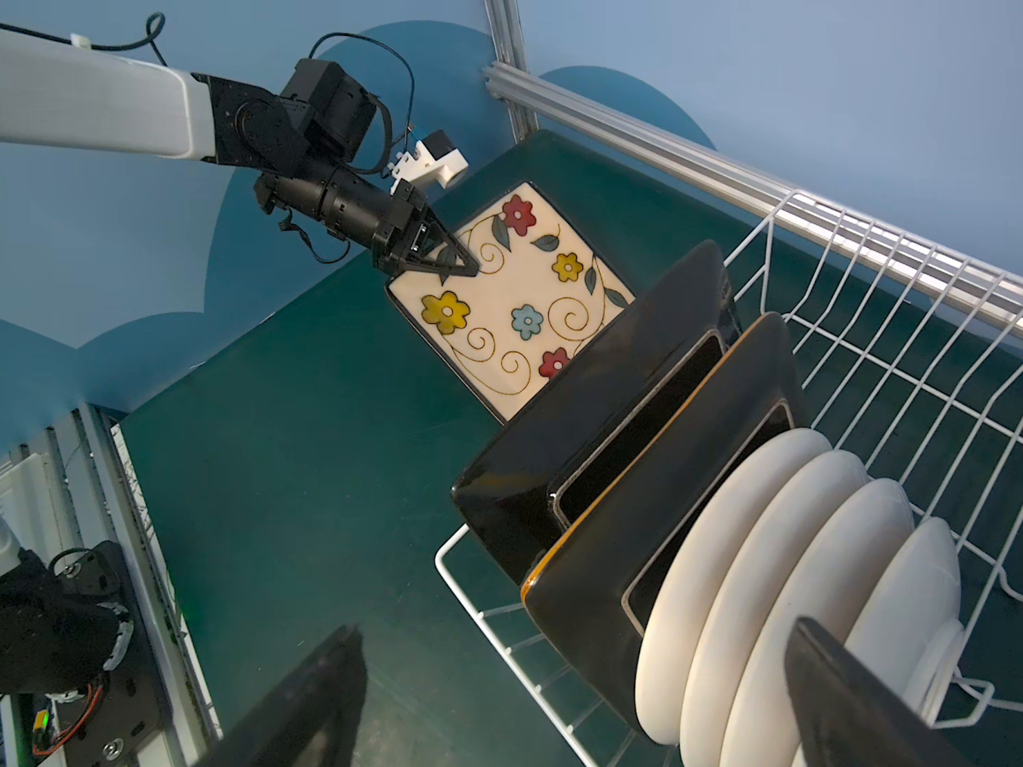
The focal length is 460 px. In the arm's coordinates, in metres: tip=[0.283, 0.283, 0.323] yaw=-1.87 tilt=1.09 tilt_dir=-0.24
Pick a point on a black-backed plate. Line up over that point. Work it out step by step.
Black-backed plate: pixel (591, 589)
Going straight down, the gripper lands at: (603, 697)
Offset right in the picture ≈ 0.000 m
Offset up in the picture ≈ 0.036 m
Picture right, in the arm's axes = (cos(yaw), sin(yaw)) = (cos(-1.87), sin(-1.87)) = (-0.295, -0.956)
Picture up, in the arm's axes = (-sin(yaw), cos(yaw)) = (0.956, -0.295)
Move = offset right × picture right + offset up × picture up = 0.000 × (-0.295, -0.956) + 0.036 × (0.956, -0.295) = (0.034, -0.011) m
New position = tip + move = (0.283, 0.283) + (0.034, -0.011) = (0.317, 0.272) m
Distance to move = √(0.034² + (-0.011)²) = 0.036 m
Already lined up (within 0.02 m)? 0.036 ≥ 0.02, so no
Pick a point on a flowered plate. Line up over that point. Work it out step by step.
Flowered plate: pixel (508, 323)
Going straight down, the gripper lands at: (603, 697)
Offset right in the picture ≈ -0.087 m
Offset up in the picture ≈ 0.322 m
Picture right, in the arm's axes = (cos(yaw), sin(yaw)) = (cos(-1.87), sin(-1.87)) = (-0.295, -0.956)
Picture up, in the arm's axes = (-sin(yaw), cos(yaw)) = (0.956, -0.295)
Move = offset right × picture right + offset up × picture up = -0.087 × (-0.295, -0.956) + 0.322 × (0.956, -0.295) = (0.333, -0.012) m
New position = tip + move = (0.283, 0.283) + (0.333, -0.012) = (0.616, 0.271) m
Distance to move = √(0.333² + (-0.012)²) = 0.333 m
Already lined up (within 0.02 m)? 0.333 ≥ 0.02, so no
